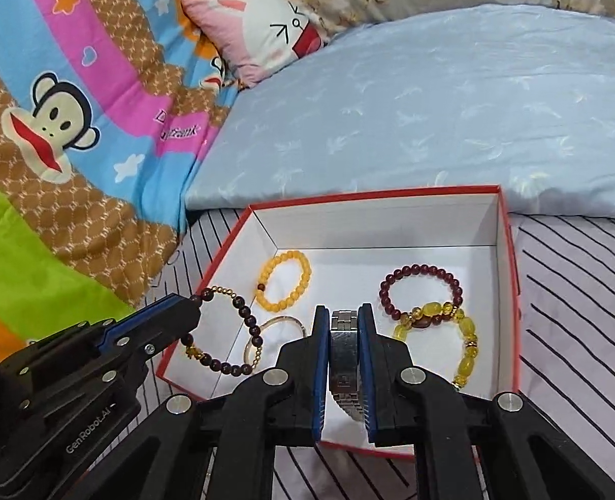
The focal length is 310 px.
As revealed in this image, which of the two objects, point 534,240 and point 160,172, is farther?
point 160,172

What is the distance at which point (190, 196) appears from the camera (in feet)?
1.483

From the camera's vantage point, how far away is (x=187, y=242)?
0.434 m

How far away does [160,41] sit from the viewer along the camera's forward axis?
1.900 ft

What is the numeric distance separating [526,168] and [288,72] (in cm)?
68.9

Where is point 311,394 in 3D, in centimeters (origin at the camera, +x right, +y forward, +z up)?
(0.0, 7.3, -3.6)

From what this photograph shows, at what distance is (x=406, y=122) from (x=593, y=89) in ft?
1.015

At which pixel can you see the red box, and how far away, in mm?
[508, 253], 162 mm

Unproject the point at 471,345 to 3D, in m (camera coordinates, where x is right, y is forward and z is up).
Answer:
(0.110, 0.188, -0.067)

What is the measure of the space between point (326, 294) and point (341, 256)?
0.142 feet

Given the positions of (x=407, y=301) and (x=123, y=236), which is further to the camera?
(x=123, y=236)

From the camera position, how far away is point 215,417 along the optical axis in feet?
0.223

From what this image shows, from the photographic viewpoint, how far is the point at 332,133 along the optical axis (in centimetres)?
40.2

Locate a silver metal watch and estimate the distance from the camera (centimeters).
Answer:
[346,357], 10.9 centimeters

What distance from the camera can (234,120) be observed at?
0.609 m

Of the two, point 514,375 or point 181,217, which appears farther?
point 181,217

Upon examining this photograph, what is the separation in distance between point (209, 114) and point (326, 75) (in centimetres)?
25.8

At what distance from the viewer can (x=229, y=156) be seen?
482mm

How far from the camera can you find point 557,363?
0.495 ft
